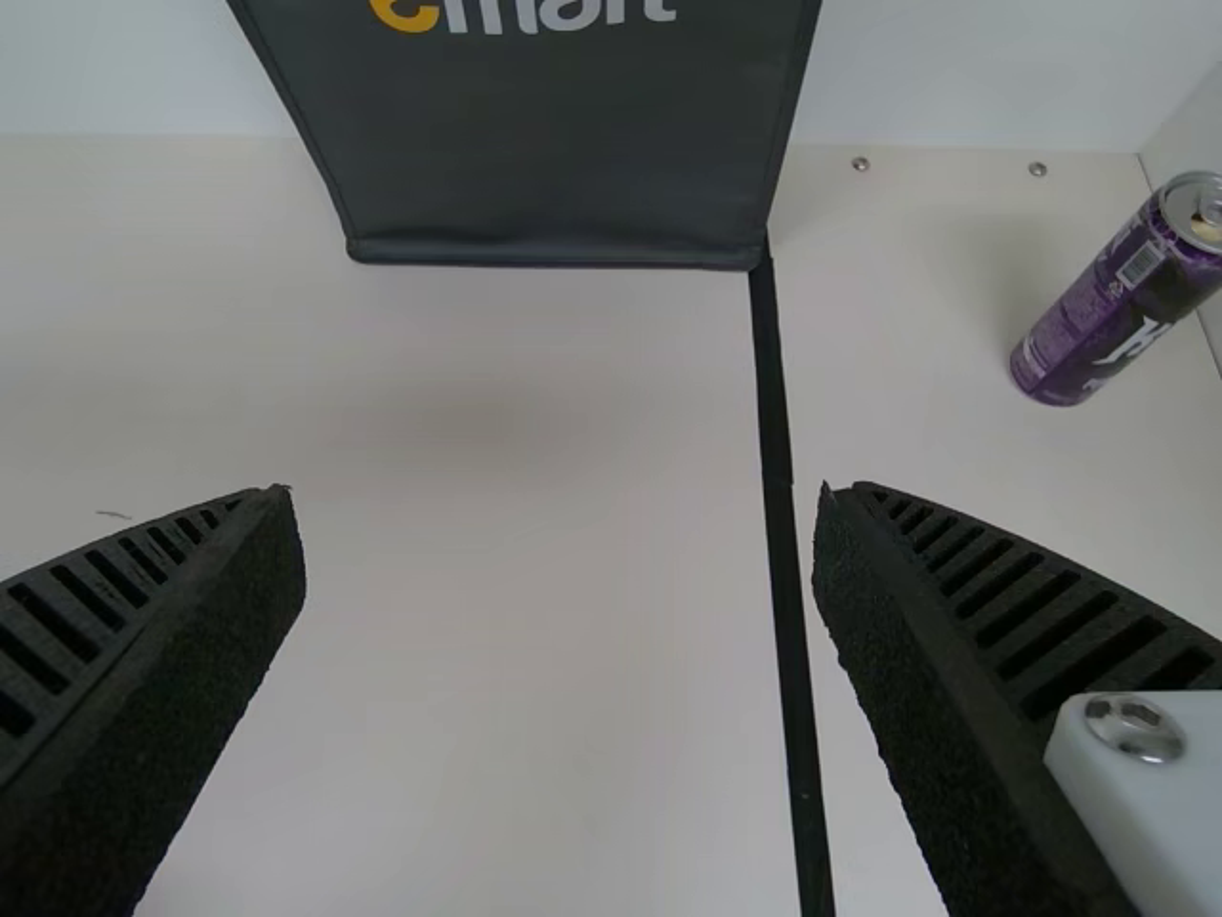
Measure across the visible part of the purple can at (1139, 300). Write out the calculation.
True span ≈ 5.3 cm
Opposite edges: (1097, 258), (1167, 328)
Apparent span = √((1167 - 1097)² + (328 - 258)²) = 99 px
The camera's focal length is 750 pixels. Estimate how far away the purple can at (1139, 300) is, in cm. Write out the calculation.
Distance = focal length · true span / apparent span = 750 · 5.3 / 99 = 40.2 cm
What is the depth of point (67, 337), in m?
0.508
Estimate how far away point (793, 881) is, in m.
0.377
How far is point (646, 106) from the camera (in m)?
0.419
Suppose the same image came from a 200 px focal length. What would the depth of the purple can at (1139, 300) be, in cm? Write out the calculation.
Distance = focal length · true span / apparent span = 200 · 5.3 / 99 = 10.7 cm
